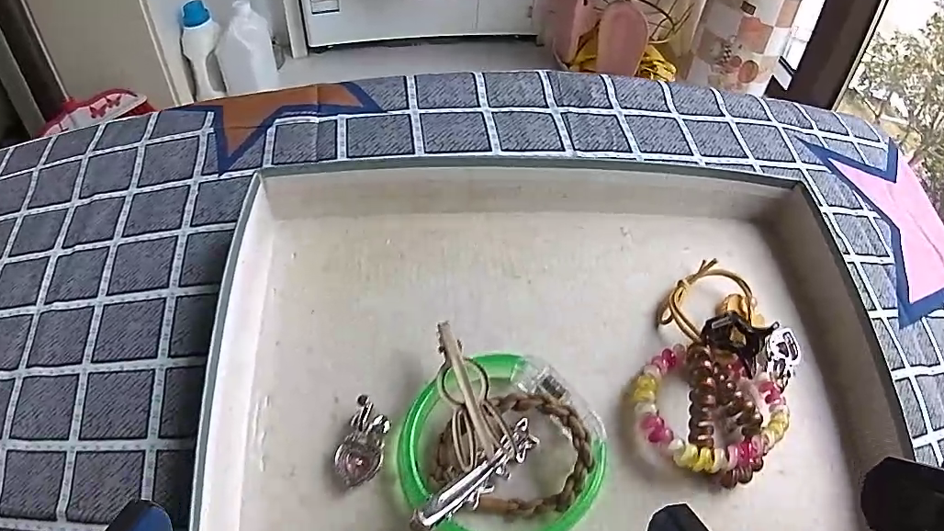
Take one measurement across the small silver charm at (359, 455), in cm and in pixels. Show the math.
Physical span ≈ 3.1 cm
Edges: (346, 487), (377, 413)
Span in the image = √((377 − 346)² + (487 − 413)²) = 80 px
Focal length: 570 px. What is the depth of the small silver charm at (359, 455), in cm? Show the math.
Depth = focal length × physical span / span in the image = 570 × 3.1 / 80 = 22.1 cm
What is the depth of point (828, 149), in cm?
31.2
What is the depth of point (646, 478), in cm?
20.6
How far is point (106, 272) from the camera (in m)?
0.27
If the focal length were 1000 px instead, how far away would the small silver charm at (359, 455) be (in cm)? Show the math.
Depth = focal length × physical span / span in the image = 1000 × 3.1 / 80 = 38.8 cm
